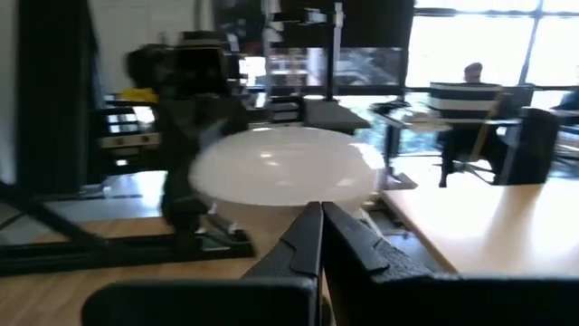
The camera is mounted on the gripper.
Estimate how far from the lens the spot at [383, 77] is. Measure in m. Around 3.19 meters.
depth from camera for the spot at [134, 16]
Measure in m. Around 2.37 meters.
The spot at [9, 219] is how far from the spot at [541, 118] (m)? Around 3.30 meters.
